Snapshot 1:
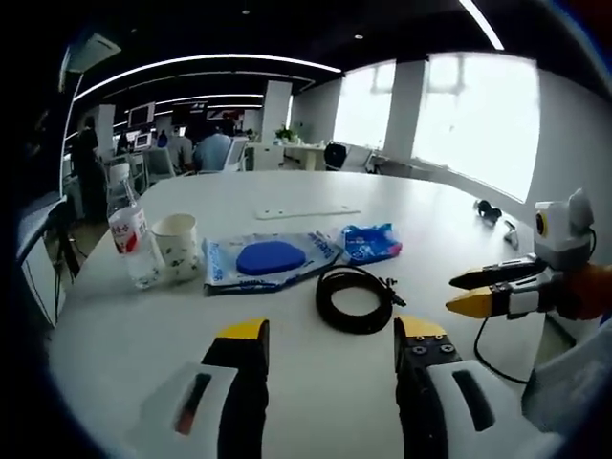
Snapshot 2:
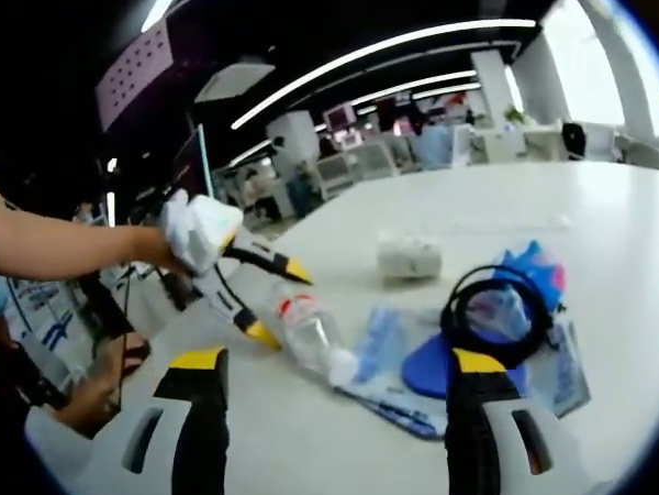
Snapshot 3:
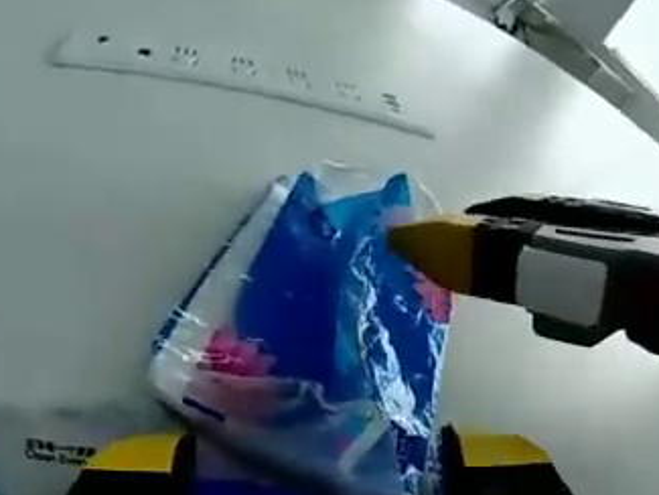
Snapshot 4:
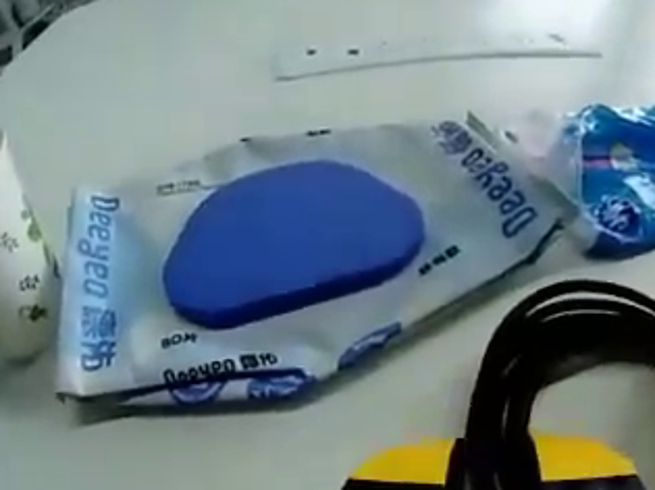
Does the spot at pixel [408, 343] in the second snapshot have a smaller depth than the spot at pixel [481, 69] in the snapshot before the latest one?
yes

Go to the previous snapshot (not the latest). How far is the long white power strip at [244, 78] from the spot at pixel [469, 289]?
8.3 inches

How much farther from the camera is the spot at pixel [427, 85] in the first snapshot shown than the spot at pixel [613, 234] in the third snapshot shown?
76.9 inches

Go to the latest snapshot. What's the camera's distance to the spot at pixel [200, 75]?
13.1 inches

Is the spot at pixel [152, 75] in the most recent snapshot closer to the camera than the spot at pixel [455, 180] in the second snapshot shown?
yes

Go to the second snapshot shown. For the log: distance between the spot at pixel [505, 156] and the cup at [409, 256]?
121.7 inches

